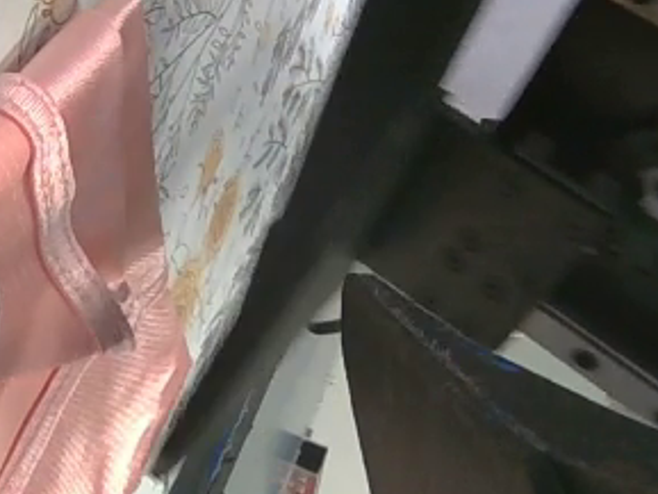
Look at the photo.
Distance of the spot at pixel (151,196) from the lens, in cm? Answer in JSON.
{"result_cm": 19.4}
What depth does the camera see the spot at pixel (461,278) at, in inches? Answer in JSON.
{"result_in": 8.2}
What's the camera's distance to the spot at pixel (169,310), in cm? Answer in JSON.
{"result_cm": 23.3}
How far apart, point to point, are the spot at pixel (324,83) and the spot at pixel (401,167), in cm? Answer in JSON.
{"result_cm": 23.1}
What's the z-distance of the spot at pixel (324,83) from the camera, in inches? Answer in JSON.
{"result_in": 16.5}
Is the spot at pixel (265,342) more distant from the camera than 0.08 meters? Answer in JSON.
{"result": true}
